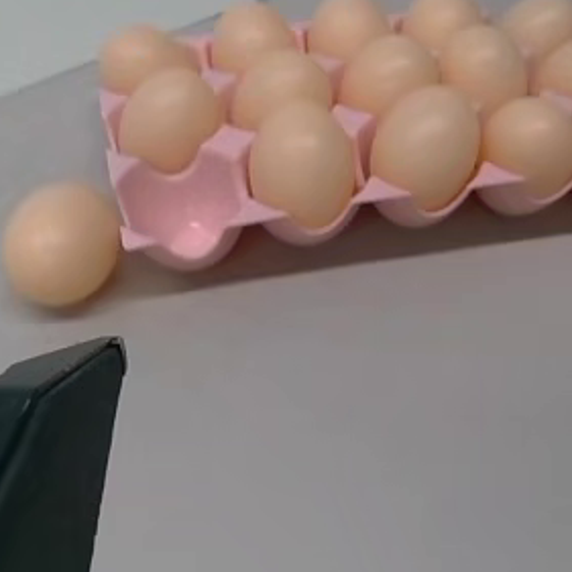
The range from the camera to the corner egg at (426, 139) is 11 inches.
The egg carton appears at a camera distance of 12 inches.
